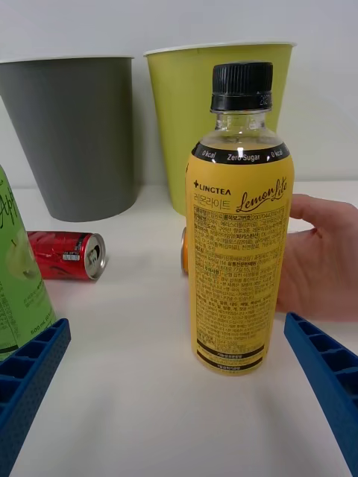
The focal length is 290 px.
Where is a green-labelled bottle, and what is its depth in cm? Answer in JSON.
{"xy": [16, 276], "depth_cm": 21.2}
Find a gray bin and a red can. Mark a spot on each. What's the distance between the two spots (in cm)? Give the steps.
Gray bin: at (72, 135), depth: about 39.9 cm
Red can: at (65, 253), depth: about 31.4 cm
Offset across the image: about 16.0 cm
Depth offset = 39.9 - 31.4 = 8.5 cm
Distance = sqrt(offset across the image^2 + depth offset^2) = sqrt(16.0^2 + 8.5^2) = 18.1 cm
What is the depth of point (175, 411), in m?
0.206
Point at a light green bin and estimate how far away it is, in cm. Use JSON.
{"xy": [198, 108], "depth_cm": 36.5}
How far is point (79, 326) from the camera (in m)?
0.280
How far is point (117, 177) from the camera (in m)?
0.465
